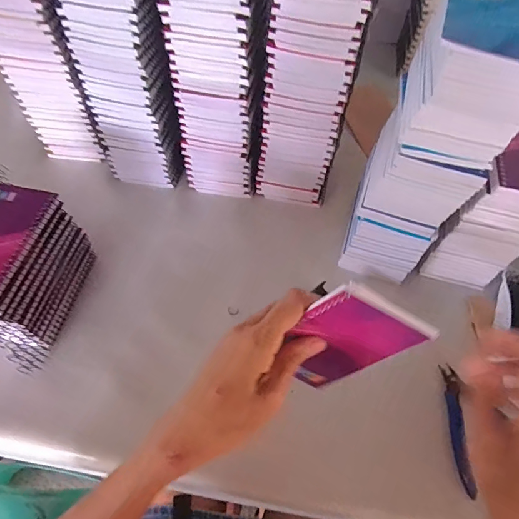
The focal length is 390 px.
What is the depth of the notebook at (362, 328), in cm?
29.9
